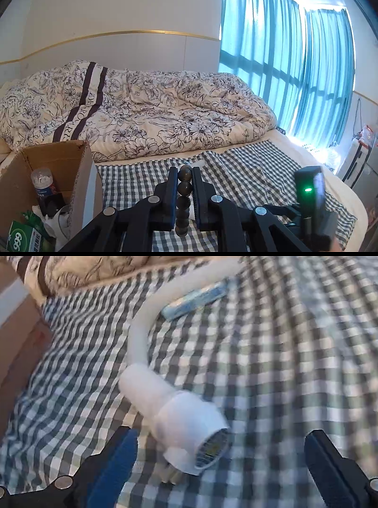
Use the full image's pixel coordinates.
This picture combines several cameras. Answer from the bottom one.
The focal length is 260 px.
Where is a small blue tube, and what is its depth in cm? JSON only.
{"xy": [196, 298], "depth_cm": 27.3}
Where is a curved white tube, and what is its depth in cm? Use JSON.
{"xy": [150, 319], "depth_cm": 27.9}
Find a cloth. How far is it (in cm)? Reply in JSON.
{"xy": [368, 373], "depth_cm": 17.8}
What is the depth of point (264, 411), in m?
0.19
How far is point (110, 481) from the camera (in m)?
0.08
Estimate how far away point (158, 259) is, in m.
0.38
